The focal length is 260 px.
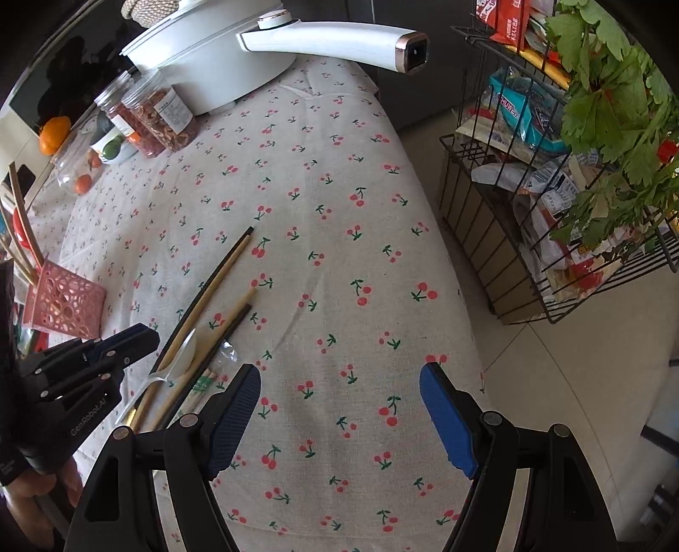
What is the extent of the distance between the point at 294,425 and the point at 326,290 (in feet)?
0.303

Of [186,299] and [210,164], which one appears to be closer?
[186,299]

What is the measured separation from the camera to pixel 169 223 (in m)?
0.223

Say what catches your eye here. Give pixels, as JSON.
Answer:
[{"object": "long handle", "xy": [331, 38]}, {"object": "black wire rack", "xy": [530, 204]}]

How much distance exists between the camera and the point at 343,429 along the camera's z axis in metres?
0.148

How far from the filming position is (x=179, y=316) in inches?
7.54

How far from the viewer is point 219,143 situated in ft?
0.801

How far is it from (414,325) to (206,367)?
15.2 cm

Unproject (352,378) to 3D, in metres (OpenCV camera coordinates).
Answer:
(0.007, 0.049, 0.156)

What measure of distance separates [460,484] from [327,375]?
0.115 metres

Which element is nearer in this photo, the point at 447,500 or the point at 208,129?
the point at 447,500

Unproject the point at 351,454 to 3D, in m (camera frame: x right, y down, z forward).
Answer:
(0.006, 0.096, 0.141)

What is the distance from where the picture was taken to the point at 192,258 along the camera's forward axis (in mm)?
205

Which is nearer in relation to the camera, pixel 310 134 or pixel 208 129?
pixel 310 134

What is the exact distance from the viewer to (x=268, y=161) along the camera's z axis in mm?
220

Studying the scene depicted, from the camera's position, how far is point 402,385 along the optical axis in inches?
5.86

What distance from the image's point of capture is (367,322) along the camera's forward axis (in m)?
0.164

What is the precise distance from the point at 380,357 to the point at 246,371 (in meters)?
0.083
